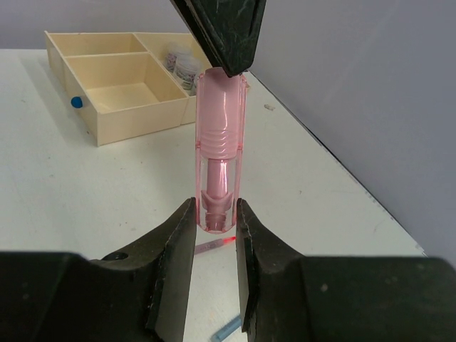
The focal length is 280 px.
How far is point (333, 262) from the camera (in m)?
0.034
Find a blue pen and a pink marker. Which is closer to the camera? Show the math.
Blue pen: at (230, 328), depth: about 34.9 cm
Pink marker: at (221, 92), depth: about 14.0 cm
Compare the depths: 14.0 < 34.9
Closer: pink marker
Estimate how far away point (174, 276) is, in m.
0.085
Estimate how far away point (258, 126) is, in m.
0.656
